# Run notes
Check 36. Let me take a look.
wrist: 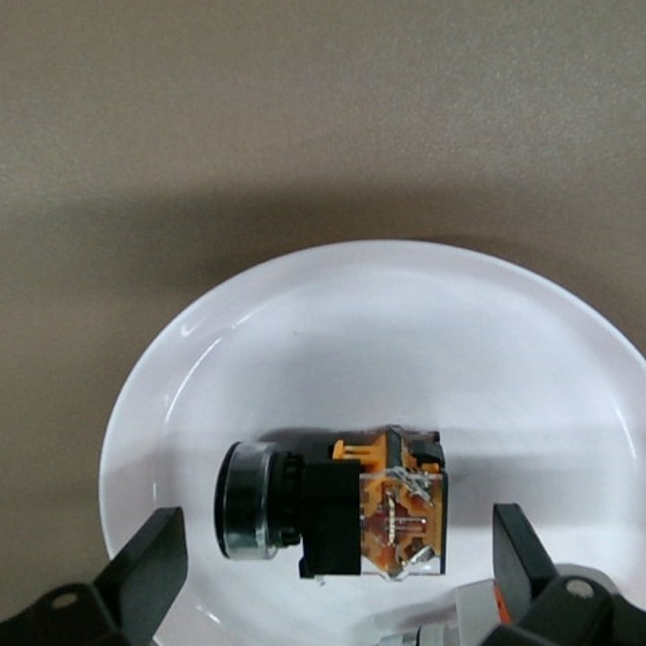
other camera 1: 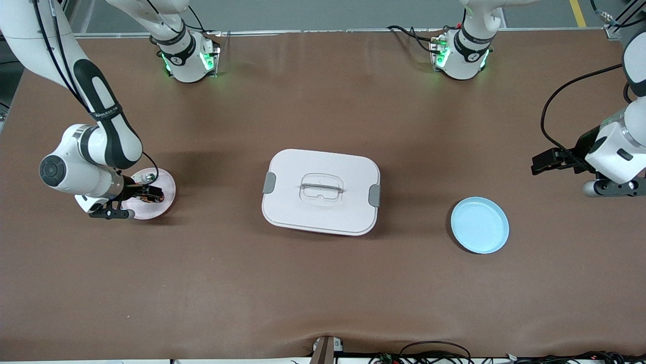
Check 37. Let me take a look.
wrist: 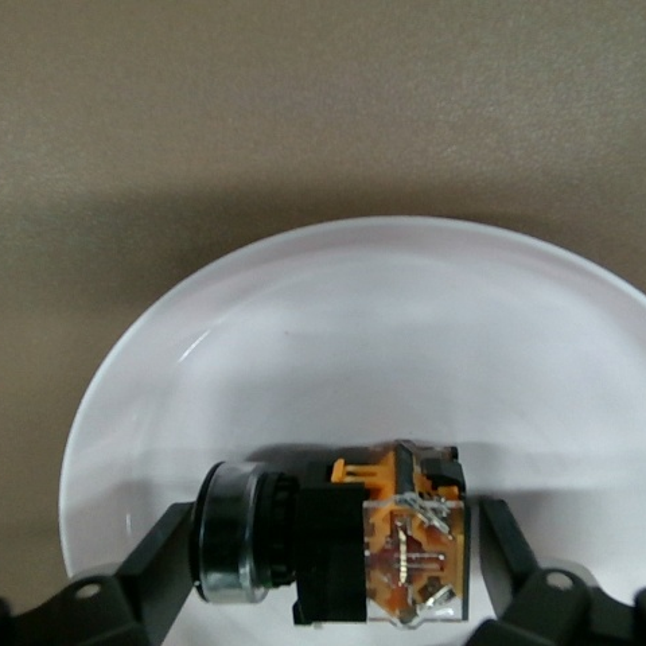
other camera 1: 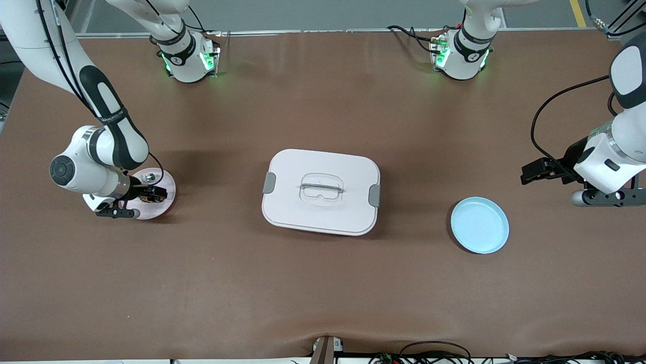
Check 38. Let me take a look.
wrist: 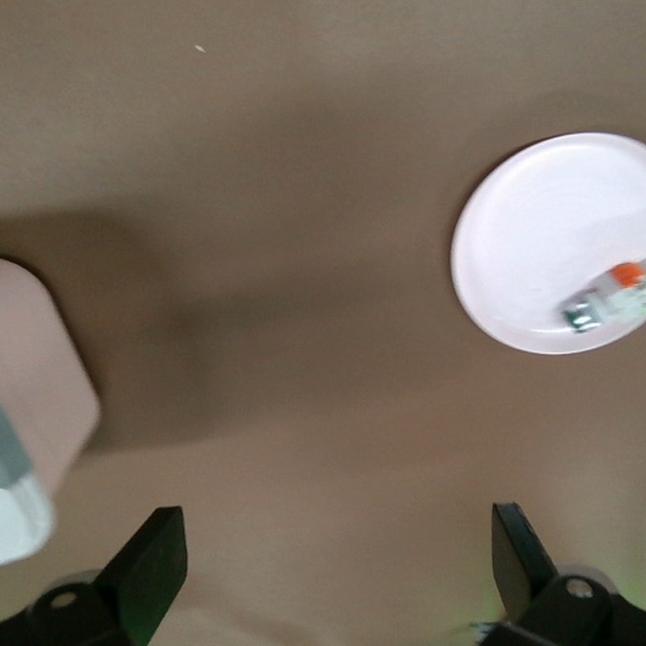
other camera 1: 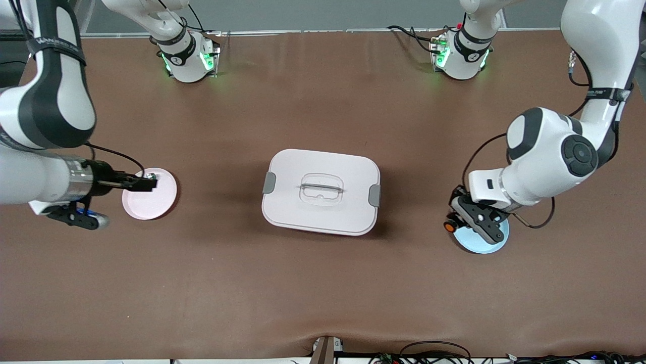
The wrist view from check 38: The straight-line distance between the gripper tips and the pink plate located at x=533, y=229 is 33 cm.
